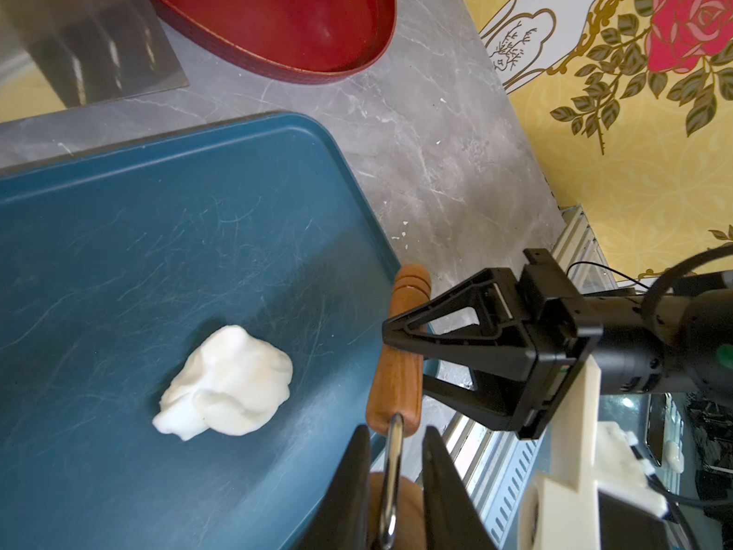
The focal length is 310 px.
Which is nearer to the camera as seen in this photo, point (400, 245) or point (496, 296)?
point (496, 296)

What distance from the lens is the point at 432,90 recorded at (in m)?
0.405

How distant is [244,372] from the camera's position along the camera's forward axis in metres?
0.213

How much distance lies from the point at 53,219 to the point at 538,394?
284 mm

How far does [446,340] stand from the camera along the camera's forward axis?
16.8 centimetres

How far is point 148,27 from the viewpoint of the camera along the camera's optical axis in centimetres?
23.8

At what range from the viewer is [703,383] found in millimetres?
147

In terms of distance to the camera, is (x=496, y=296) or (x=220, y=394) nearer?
(x=496, y=296)

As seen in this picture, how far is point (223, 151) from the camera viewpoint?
24.8 cm

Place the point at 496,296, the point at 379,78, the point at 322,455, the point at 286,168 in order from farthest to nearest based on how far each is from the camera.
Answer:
the point at 379,78 → the point at 286,168 → the point at 322,455 → the point at 496,296

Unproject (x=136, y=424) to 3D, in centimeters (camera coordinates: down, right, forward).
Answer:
(8.2, -13.4, 19.8)

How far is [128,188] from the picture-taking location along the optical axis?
0.702 ft

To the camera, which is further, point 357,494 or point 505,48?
point 505,48

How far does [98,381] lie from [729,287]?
0.337m

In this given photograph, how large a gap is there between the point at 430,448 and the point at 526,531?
8.2 cm

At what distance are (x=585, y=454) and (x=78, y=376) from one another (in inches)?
10.14

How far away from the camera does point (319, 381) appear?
0.254 metres

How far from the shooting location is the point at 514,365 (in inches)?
5.95

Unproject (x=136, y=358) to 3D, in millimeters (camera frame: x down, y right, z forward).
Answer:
(47, -138, 202)

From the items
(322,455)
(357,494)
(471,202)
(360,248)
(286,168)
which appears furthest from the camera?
(471,202)

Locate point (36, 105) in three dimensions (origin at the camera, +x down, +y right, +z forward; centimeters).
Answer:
(-9.5, -19.5, 20.0)

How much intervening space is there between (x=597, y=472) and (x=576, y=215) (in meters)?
0.593

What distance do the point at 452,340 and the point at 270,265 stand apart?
0.501 ft
